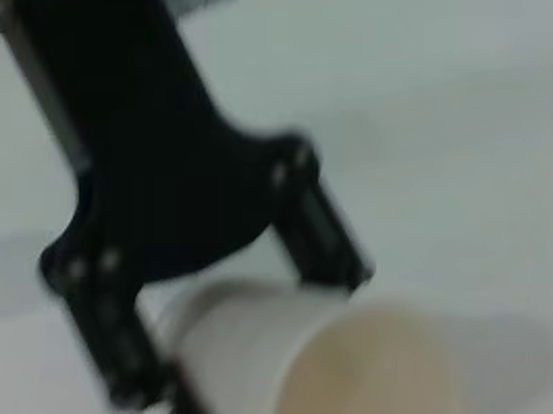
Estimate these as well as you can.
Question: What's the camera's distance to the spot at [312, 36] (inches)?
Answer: Depth: 29.2 inches.

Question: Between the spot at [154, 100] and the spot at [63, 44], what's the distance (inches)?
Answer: My estimate is 1.2 inches.

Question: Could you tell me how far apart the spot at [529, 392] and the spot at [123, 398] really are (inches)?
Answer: Roughly 6.8 inches.

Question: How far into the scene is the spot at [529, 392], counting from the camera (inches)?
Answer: It's 18.3 inches away.

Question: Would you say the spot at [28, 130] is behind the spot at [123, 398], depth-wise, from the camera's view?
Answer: yes

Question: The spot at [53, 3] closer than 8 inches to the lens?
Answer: no

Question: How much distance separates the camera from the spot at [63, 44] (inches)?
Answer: 13.4 inches from the camera.

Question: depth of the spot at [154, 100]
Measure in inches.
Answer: I'd estimate 13.8 inches.

